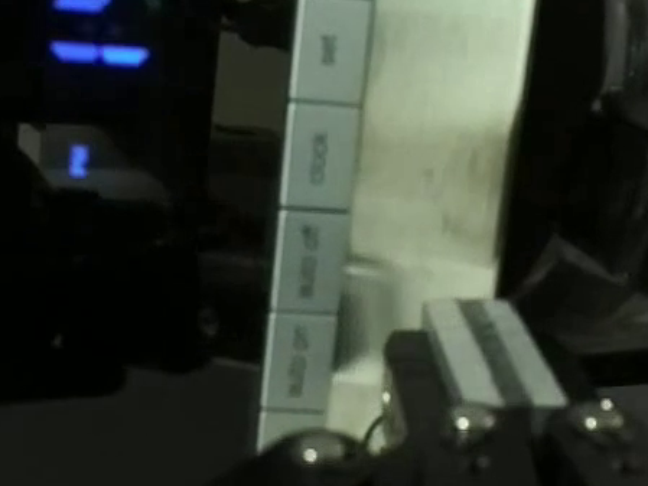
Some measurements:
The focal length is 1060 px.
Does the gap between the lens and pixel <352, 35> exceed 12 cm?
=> Yes
